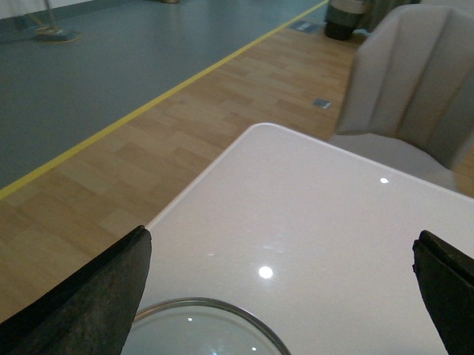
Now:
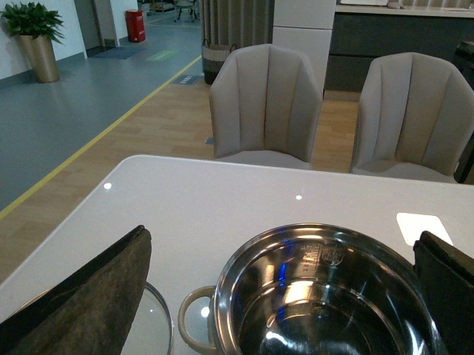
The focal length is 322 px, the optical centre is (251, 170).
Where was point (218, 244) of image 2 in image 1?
[375, 298]
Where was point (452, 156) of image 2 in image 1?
out of view
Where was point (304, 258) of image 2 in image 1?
out of view
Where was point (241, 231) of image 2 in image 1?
[407, 285]
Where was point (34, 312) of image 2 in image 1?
on the gripper
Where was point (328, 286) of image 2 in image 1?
out of view
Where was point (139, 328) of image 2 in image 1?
out of view
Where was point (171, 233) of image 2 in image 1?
[310, 256]
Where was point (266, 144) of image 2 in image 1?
[400, 132]
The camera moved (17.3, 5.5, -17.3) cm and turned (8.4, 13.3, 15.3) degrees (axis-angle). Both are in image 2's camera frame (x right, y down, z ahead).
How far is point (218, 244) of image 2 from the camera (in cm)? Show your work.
In image 1: (375, 298)
Lens distortion: small
Without the rotation = (375, 298) rotated by (-8.4, -13.3, -15.3) degrees = (335, 316)
Shift in x = 335 - 218 = 117 px
Pixels from centre = 335 - 251 = 84 px
Depth = (focal length * move right - pixels from centre * move ahead) / shift = (322 * 17.3 - 84 * (-17.3)) / 117 = (5570.6 - (-1453.2)) / 117 = 7023.8 / 117 = 60.0 cm
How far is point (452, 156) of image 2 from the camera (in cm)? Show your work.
In image 1: out of view, so can't triangulate
Estimated depth ~ 135.1 cm
